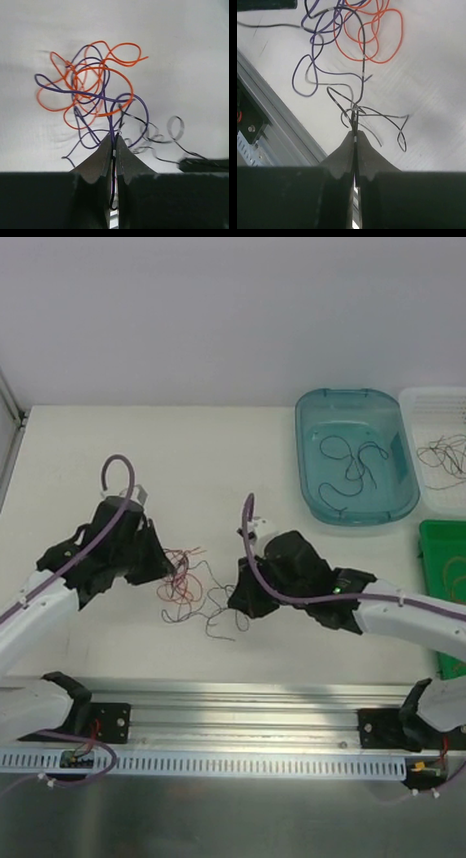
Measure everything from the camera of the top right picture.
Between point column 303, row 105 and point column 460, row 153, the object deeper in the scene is point column 303, row 105.
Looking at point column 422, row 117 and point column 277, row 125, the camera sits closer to point column 422, row 117.
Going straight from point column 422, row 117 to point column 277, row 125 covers 25.3 cm.
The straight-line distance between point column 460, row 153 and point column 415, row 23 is 16.5 cm.
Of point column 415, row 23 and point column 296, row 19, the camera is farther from point column 296, row 19.
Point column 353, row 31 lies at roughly 26.5 cm from the camera.
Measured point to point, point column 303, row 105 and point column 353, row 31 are 14.0 cm apart.
